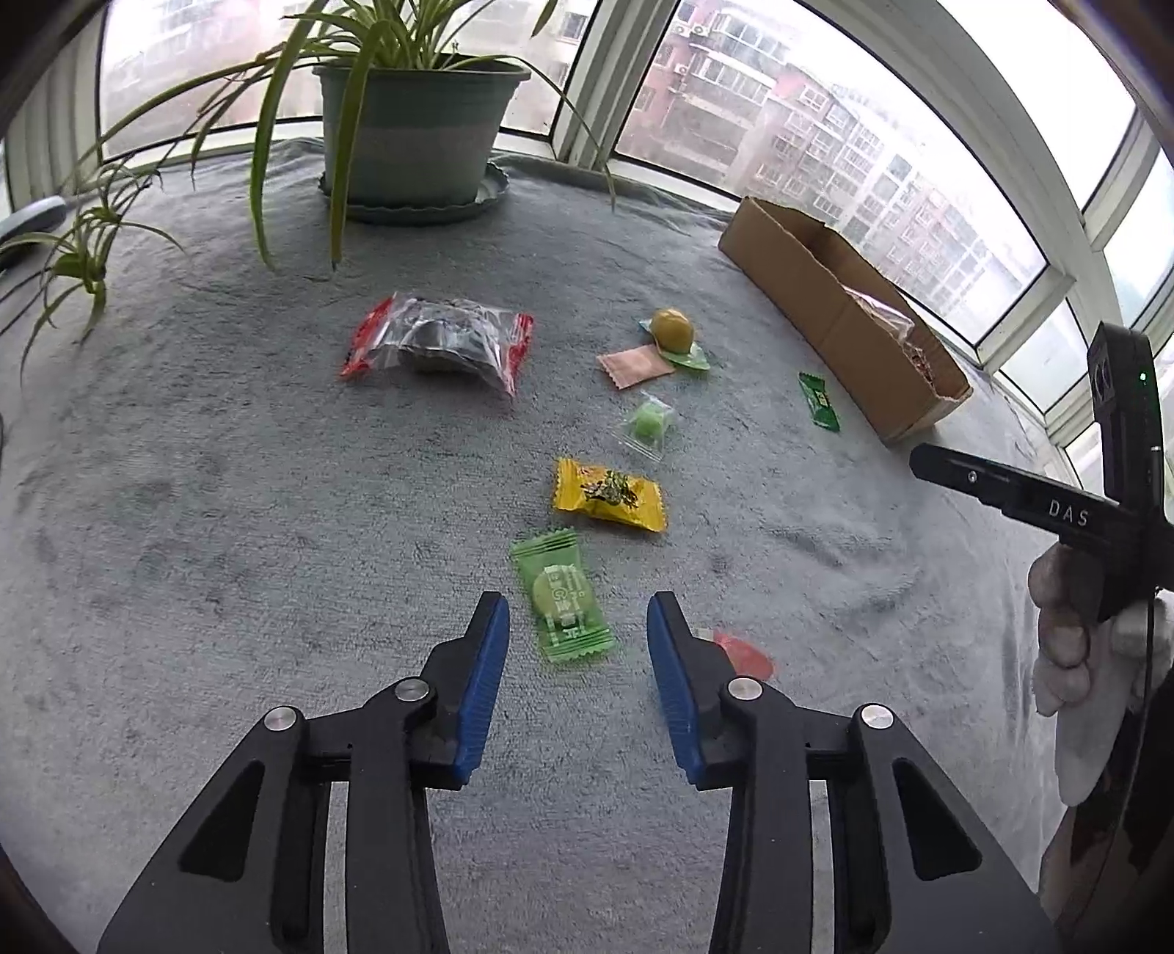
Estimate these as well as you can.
Report x, y, z in inches for the light green packet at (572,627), relative to the camera, with axes x forward, y left, z up. (6.0, 0.1, -1.9)
